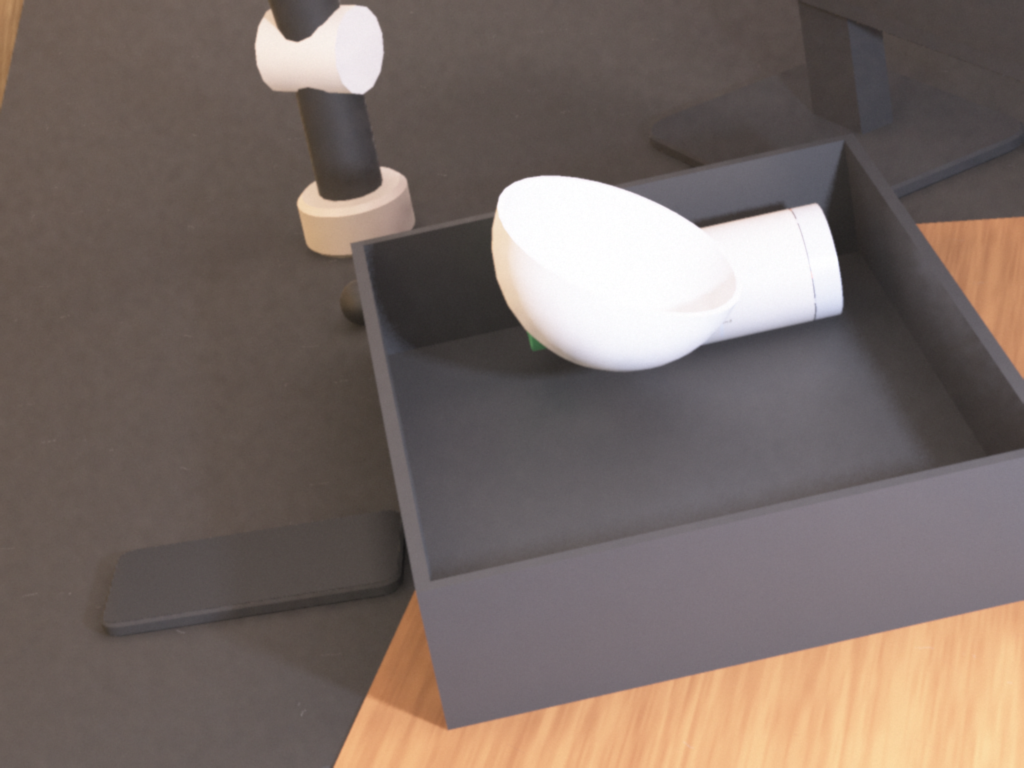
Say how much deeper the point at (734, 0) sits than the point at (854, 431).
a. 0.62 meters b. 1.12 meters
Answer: a.
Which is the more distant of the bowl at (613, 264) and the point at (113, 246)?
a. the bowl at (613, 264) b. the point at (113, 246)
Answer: b.
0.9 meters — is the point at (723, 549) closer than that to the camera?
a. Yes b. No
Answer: b.
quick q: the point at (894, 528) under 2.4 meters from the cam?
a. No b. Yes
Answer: b.
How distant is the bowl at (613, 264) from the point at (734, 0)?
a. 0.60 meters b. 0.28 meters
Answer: a.
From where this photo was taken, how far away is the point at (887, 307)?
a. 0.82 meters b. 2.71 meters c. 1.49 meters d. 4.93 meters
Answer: c.
